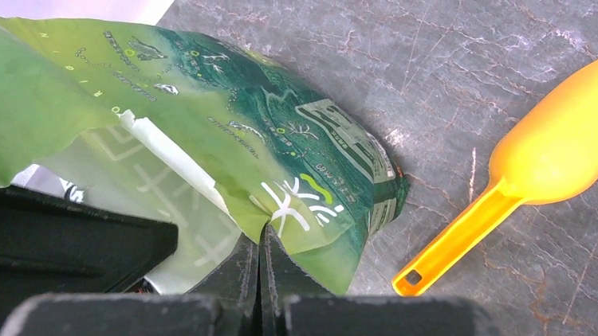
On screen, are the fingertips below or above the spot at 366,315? The fingertips appear above the spot at 366,315 in the image.
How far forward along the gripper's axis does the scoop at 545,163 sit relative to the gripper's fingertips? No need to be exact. 7 cm in the pointing direction.
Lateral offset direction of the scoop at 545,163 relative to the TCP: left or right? For the scoop at 545,163, it's right.
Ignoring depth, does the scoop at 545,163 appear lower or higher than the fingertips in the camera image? The scoop at 545,163 is higher in the camera image.
